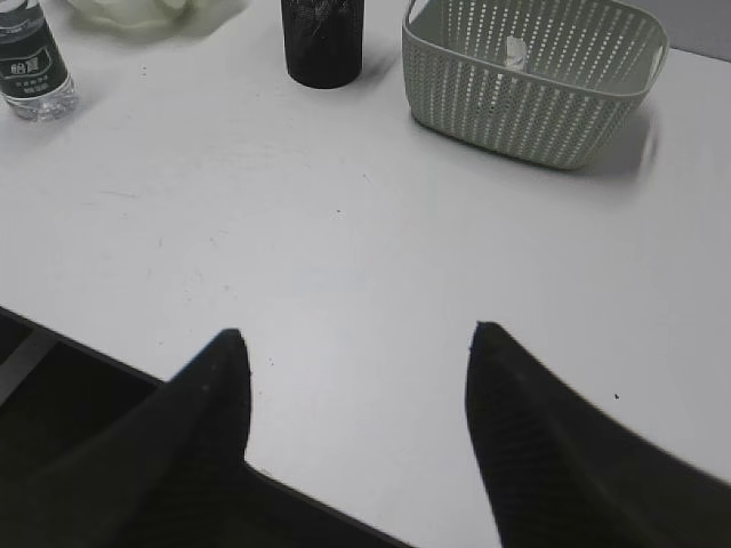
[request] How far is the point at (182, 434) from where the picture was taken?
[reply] 79 millimetres.
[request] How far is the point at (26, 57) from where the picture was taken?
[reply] 453 millimetres.
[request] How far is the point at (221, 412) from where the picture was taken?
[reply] 97 millimetres.
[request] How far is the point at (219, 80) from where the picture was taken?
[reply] 545 millimetres.
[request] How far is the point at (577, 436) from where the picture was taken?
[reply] 78 millimetres.
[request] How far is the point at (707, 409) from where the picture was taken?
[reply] 351 millimetres.
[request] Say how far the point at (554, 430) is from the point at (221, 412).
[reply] 55 millimetres.
